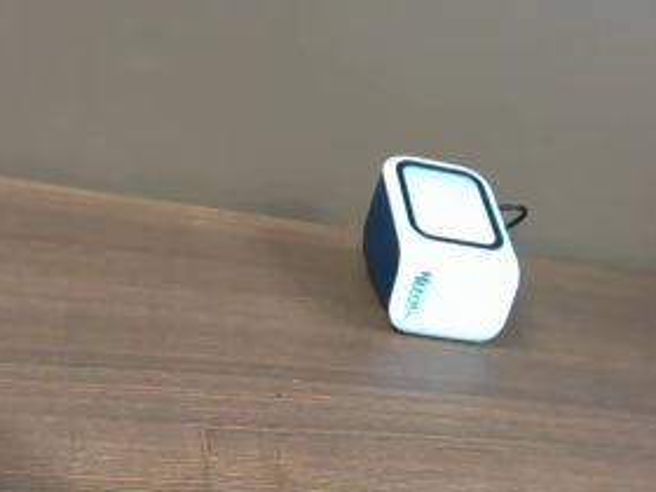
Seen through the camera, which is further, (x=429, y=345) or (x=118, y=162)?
(x=118, y=162)

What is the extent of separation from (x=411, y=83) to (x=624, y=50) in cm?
18.3

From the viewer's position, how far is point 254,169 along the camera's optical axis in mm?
641

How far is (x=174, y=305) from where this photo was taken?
48.0cm

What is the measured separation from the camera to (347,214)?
0.681m

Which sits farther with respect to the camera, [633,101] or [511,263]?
[633,101]

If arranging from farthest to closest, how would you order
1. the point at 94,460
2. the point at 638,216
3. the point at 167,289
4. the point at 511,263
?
the point at 638,216 > the point at 511,263 > the point at 167,289 > the point at 94,460

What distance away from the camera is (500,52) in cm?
64.3

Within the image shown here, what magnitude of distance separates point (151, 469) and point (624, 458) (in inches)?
11.35

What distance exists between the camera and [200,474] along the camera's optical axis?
0.351 meters

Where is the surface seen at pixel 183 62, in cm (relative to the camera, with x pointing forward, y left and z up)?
(58.9, 11.3, 14.1)

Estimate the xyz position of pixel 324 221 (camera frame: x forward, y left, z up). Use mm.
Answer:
(678, 5, 21)

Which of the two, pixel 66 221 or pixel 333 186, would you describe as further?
pixel 333 186

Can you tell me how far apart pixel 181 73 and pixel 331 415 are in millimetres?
308

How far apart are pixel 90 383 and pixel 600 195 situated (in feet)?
1.712

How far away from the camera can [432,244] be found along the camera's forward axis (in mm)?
518

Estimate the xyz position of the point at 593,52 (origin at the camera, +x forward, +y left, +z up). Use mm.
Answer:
(662, -218, 159)

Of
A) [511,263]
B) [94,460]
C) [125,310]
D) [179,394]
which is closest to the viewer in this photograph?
[94,460]

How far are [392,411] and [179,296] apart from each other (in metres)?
0.156

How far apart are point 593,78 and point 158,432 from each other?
0.490m

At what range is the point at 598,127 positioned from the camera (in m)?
0.695

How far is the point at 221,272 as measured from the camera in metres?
0.537

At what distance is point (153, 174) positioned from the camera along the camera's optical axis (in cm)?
62.3
